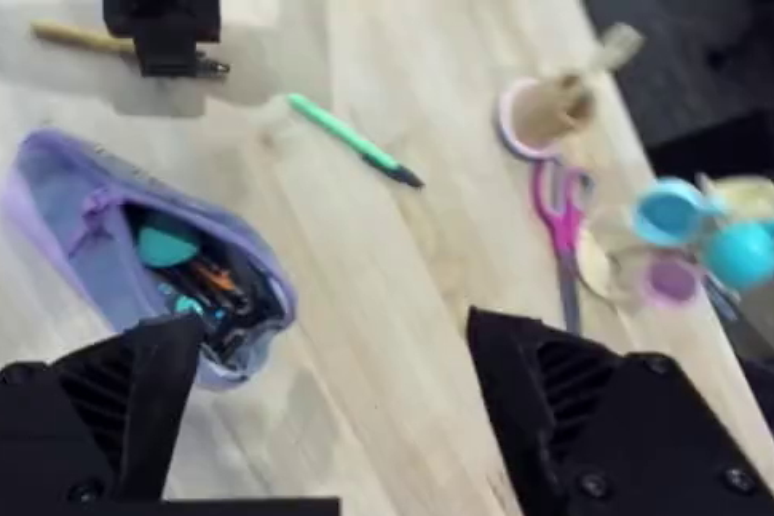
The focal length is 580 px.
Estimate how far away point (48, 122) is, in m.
0.431
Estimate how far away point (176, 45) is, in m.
0.363
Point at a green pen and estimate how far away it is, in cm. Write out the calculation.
Position in the image: (375, 157)
Endpoints: (289, 94), (419, 187)
Size in the image = sqrt((419 - 289)^2 + (187 - 94)^2) = 160 px
Actual size ≈ 14.2 cm
Distance from the camera = focal length * actual size / size in the image = 580 * 14.2 / 160 = 51.5 cm
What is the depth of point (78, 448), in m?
0.116
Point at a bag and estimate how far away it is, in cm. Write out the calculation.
Position in the image: (158, 256)
Endpoints: (14, 168), (273, 334)
Size in the image = sqrt((273 - 14)^2 + (334 - 168)^2) = 308 px
Actual size ≈ 20.7 cm
Distance from the camera = focal length * actual size / size in the image = 580 * 20.7 / 308 = 39.0 cm
